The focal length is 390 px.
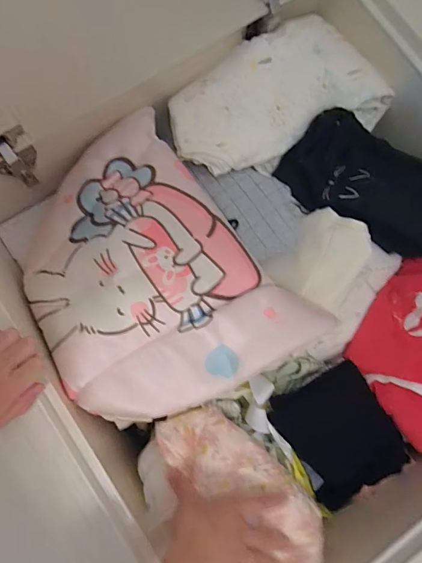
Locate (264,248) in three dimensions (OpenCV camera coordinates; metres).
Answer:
(0.072, -0.045, 0.536)

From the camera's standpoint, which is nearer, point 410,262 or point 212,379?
point 212,379

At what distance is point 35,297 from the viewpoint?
0.49 metres

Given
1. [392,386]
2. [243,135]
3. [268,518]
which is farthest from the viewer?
[243,135]

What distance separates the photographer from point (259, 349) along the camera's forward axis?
18.35 inches

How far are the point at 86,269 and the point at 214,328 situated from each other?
172 mm

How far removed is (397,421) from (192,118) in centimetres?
48.3

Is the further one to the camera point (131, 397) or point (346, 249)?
point (346, 249)

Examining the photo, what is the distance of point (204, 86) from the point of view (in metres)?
0.55

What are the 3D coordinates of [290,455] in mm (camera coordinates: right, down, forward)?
(102, 224, 507)

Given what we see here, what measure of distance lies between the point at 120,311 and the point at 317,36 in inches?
18.28

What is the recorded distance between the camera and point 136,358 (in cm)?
45.4

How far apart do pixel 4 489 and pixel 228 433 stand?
247 millimetres

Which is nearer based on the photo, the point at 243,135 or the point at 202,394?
the point at 202,394

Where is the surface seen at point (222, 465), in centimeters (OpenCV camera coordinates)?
(1.3, 20.9, 44.8)

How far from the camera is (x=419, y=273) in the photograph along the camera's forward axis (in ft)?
1.76

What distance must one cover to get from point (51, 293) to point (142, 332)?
0.13m

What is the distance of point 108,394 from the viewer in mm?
441

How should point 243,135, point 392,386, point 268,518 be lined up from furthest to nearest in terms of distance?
point 243,135
point 392,386
point 268,518

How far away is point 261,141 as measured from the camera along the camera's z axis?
0.55m

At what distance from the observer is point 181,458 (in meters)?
0.45

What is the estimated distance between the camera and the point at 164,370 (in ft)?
1.50

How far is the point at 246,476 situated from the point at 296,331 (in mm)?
176
